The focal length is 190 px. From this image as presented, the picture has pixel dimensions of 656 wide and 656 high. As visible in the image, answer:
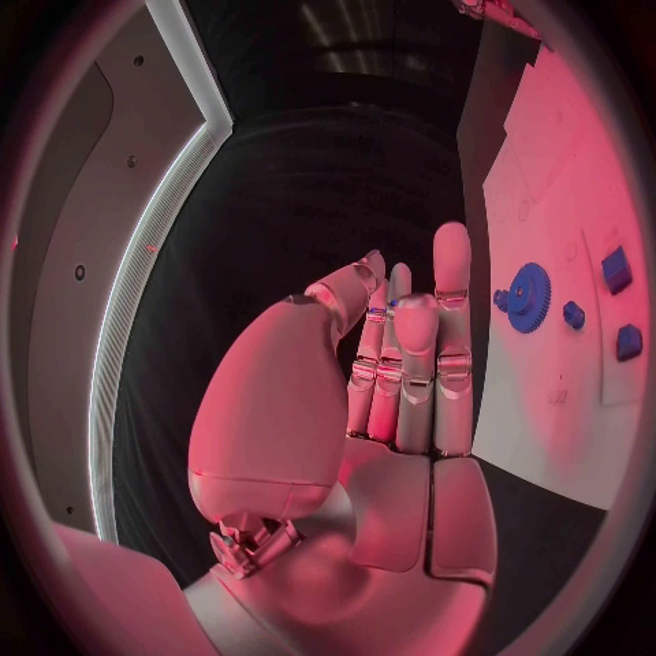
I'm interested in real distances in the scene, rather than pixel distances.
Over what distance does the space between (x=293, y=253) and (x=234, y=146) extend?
105.0cm

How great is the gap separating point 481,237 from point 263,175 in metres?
1.019

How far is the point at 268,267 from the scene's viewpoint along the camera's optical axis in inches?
27.84

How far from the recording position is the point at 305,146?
2.739 ft

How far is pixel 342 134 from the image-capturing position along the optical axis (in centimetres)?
80.9

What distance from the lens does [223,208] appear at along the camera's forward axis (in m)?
0.853

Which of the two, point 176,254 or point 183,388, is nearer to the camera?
point 183,388

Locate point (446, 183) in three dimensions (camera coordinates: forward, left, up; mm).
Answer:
(652, -518, 529)

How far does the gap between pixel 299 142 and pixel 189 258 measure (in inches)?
31.94

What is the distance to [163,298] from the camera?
0.823 meters

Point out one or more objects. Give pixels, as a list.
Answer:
- gear (525, 295)

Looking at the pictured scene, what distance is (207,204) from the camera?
0.901 metres

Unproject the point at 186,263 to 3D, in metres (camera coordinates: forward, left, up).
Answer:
(0.829, 0.802, 0.298)

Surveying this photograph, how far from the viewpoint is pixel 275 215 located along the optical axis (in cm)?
75.9

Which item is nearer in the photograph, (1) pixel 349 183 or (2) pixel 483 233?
(2) pixel 483 233

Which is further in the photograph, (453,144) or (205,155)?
(205,155)

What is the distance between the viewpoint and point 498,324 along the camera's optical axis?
19.7cm

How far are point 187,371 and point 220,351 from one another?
0.733 feet
